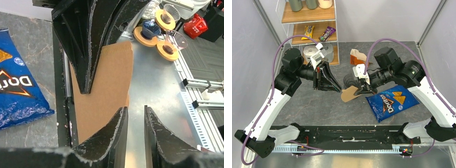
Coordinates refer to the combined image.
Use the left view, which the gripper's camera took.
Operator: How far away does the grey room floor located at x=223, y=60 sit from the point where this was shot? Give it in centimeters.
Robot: The grey room floor located at x=223, y=60 sits about 296.6 centimeters away.
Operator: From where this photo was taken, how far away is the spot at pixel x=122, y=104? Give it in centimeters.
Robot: 17.6 centimeters from the camera.
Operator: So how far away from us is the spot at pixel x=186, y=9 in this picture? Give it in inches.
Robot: Depth: 53.5 inches.
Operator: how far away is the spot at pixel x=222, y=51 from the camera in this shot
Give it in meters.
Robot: Roughly 3.140 meters from the viewpoint.
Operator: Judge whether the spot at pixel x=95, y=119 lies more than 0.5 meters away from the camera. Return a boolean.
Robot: false
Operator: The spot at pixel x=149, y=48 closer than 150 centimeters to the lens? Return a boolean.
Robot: true
